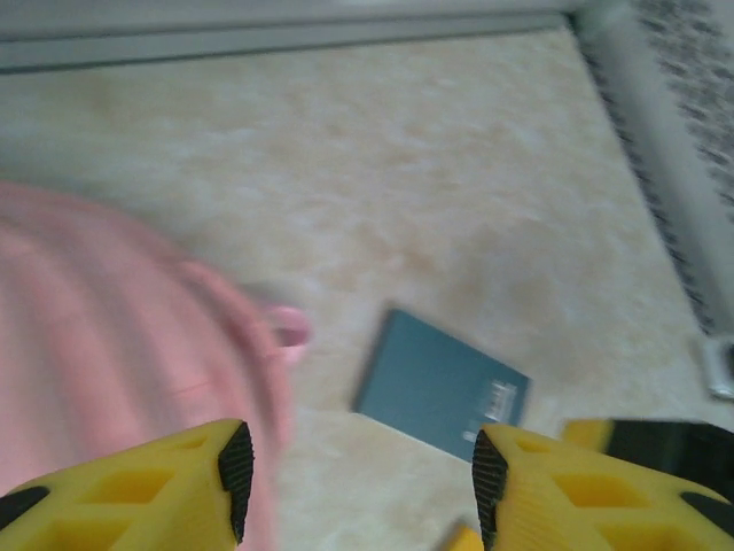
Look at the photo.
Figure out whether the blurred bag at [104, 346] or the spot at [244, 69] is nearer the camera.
blurred bag at [104, 346]
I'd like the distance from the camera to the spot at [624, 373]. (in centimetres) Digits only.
47.6
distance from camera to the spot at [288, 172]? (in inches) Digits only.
15.1
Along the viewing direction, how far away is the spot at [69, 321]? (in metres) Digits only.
0.205
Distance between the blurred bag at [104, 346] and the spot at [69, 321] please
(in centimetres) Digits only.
1.9
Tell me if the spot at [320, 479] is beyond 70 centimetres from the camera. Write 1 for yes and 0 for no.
0
